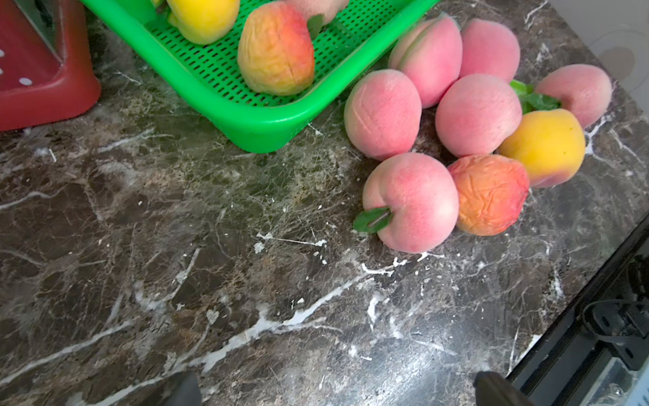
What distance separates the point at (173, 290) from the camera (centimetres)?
23.1

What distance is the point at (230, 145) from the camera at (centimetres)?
28.6

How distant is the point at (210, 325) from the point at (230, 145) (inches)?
6.1

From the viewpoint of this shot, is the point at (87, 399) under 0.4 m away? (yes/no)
Yes.

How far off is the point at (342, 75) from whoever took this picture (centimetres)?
21.5

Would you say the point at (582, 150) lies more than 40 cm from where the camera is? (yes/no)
No.

